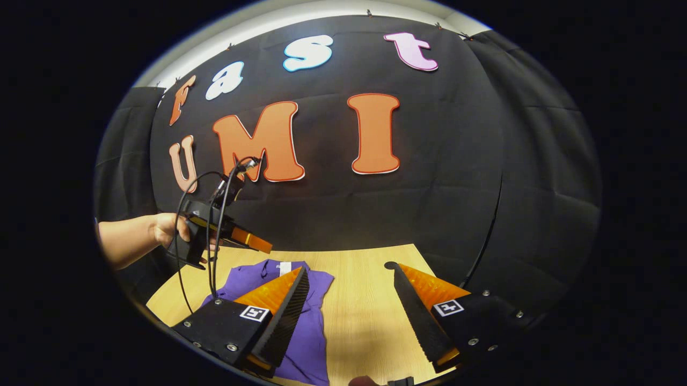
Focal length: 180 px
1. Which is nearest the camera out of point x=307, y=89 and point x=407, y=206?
point x=307, y=89
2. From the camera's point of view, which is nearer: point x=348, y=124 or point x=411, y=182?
point x=348, y=124
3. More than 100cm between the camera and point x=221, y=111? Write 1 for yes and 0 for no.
0
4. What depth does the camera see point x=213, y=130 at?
45.8cm
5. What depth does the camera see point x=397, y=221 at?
65.5cm
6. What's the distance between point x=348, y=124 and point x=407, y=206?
38.9cm
